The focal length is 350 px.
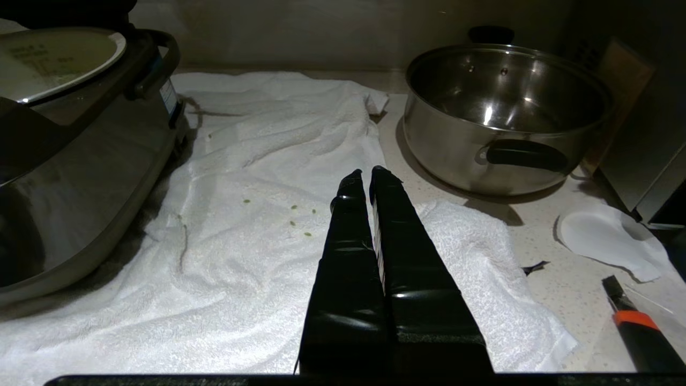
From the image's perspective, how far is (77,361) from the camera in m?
0.303

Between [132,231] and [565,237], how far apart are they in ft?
1.668

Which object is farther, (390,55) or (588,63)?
(390,55)

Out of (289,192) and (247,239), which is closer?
(247,239)

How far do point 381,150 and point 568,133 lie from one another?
23.8 centimetres

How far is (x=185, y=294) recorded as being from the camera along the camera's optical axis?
0.344 m

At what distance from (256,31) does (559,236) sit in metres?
0.586

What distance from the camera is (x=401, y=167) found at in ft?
1.640

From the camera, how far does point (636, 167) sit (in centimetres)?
40.2

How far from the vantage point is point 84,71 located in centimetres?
48.4

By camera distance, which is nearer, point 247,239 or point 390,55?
point 247,239

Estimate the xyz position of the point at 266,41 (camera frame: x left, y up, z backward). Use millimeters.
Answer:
(148, 284, -643)

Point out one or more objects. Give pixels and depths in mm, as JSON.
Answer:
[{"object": "knife", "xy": [635, 327], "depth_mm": 320}, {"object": "cooker", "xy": [69, 176], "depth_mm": 293}]

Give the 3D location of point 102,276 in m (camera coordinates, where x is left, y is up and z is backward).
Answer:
(0.256, -0.087, -0.363)

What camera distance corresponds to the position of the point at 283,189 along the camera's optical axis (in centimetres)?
44.7

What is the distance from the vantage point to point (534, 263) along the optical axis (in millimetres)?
384

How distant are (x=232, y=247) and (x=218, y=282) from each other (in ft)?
0.145

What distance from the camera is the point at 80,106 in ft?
1.003
